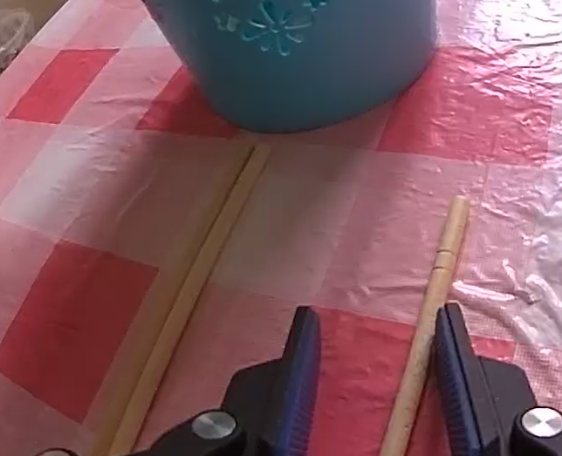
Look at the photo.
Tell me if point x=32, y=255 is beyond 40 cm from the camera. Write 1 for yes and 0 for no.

0

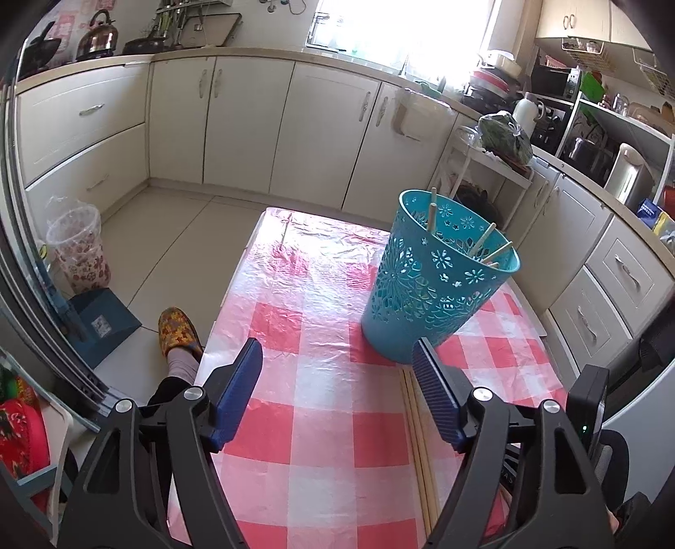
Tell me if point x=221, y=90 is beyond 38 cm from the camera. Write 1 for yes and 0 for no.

1

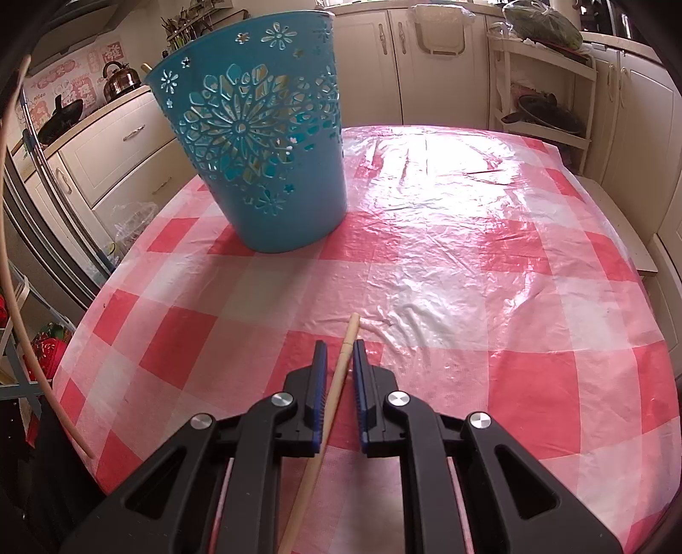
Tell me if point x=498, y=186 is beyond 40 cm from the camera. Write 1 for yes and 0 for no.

0

